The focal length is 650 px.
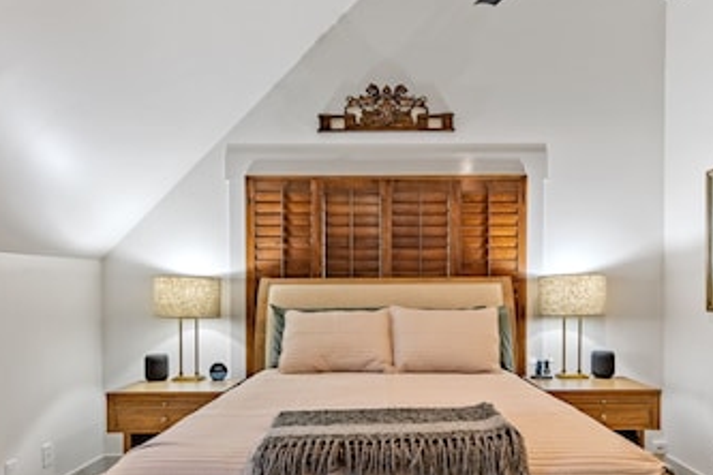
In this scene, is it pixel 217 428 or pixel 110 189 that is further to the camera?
pixel 110 189

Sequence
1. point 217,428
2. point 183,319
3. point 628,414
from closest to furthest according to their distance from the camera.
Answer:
point 217,428, point 628,414, point 183,319

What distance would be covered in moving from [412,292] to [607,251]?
1239 mm

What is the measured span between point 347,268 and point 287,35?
1.39 m

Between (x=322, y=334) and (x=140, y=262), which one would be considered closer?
(x=322, y=334)

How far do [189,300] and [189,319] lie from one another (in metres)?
0.34

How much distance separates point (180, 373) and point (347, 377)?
1.30 meters

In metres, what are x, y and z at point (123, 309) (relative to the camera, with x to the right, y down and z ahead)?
(-1.43, 0.45, 4.09)

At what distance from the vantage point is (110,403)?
345 centimetres

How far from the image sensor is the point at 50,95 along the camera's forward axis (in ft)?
8.37

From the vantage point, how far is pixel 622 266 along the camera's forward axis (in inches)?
155

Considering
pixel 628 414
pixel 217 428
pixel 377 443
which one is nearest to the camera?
pixel 377 443

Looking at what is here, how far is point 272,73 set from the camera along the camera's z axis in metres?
4.00

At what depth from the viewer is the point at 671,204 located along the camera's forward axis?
3811mm

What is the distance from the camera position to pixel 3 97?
2.33 meters

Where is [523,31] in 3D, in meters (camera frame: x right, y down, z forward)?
(1.03, -1.26, 4.05)

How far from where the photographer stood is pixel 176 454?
169 cm

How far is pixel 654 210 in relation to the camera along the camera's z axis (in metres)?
3.92

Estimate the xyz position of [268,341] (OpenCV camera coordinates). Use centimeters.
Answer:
(-48, 59, 365)

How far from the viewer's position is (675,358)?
3711 millimetres

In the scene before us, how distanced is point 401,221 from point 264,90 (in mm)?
1151

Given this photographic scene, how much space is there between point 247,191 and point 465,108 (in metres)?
1.44

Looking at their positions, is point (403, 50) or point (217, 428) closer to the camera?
point (217, 428)
